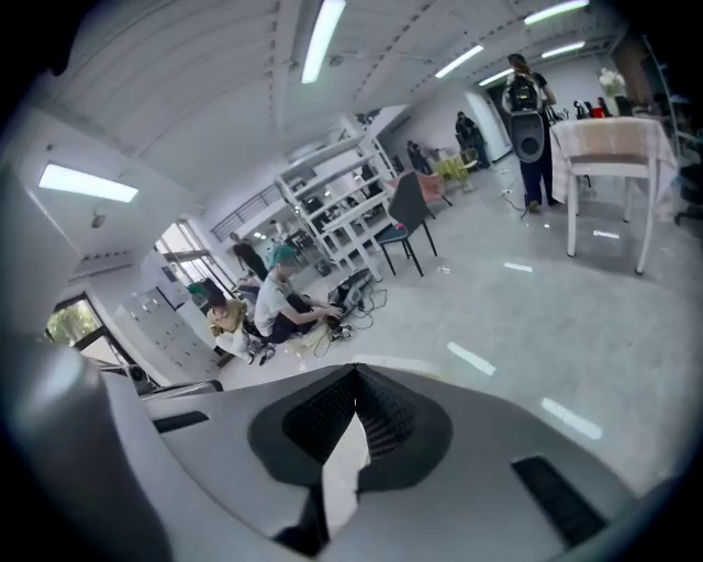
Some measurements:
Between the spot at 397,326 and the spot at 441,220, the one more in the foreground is the spot at 397,326.
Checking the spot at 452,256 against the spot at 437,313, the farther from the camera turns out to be the spot at 452,256.
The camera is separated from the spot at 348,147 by 2.54m.
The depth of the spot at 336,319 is 1.41m.
